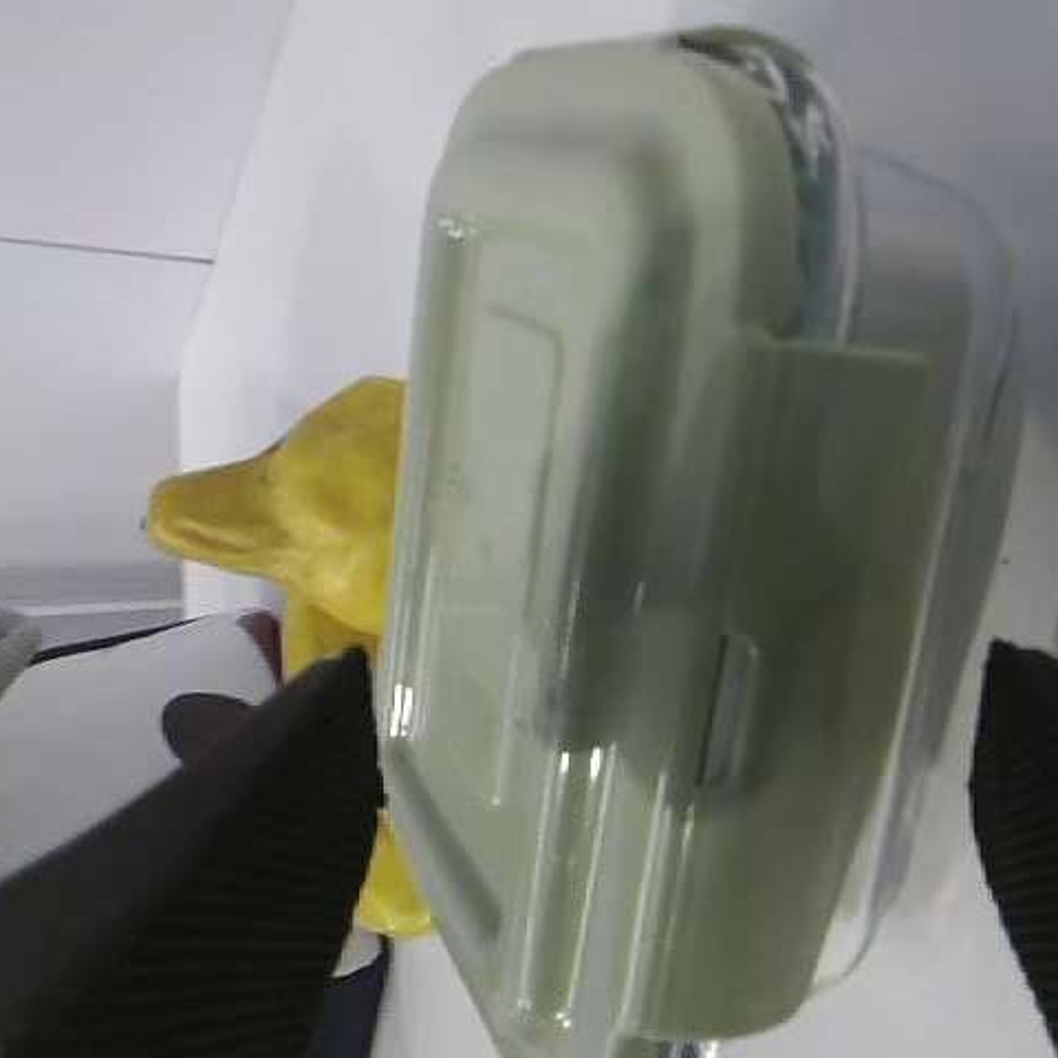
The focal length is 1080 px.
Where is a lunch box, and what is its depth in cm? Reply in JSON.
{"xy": [635, 554], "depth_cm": 12.1}
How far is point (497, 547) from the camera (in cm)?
15.5
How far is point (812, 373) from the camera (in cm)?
11.2
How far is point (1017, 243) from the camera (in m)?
0.155
